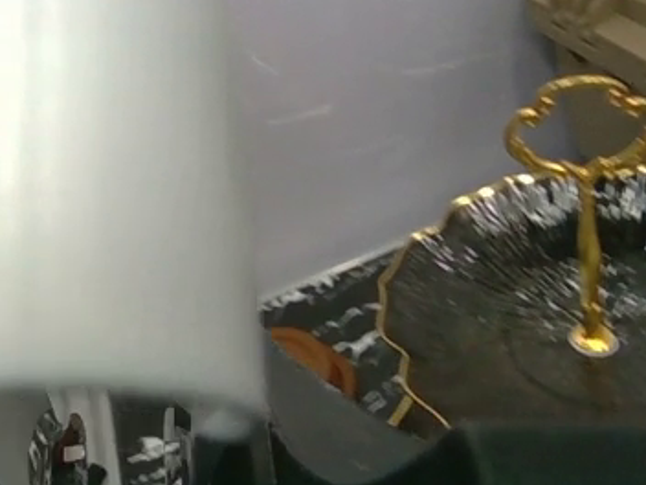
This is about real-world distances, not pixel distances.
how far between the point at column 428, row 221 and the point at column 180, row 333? 77.2 cm.
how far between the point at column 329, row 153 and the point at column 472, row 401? 48.3 cm.
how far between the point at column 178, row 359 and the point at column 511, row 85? 75.1 cm.
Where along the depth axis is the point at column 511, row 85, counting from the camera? 79.3 cm.
